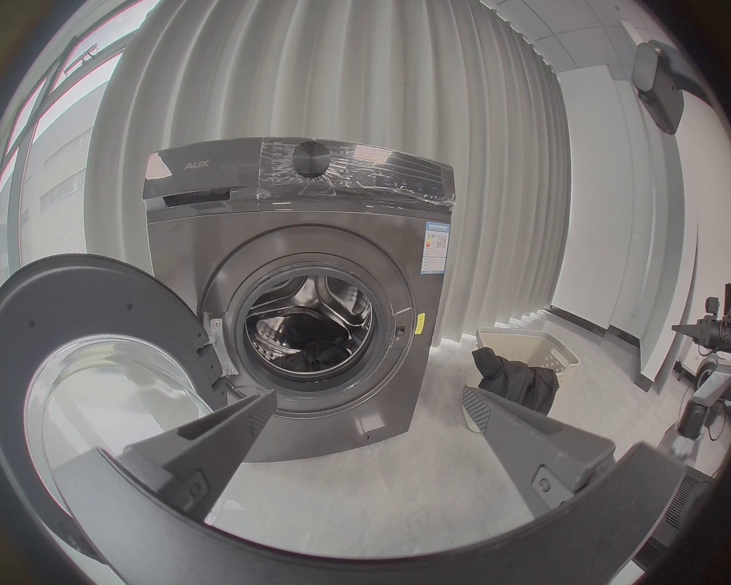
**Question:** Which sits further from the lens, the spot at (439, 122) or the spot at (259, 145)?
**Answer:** The spot at (439, 122)

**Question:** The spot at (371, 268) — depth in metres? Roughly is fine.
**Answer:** 0.38 m

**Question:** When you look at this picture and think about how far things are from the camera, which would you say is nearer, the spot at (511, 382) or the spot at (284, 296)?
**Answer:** The spot at (511, 382)

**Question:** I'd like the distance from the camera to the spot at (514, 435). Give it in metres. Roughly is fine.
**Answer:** 0.05 m

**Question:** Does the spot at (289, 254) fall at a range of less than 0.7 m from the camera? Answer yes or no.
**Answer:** Yes

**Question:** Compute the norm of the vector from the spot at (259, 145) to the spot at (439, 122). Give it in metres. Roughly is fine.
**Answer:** 0.95 m

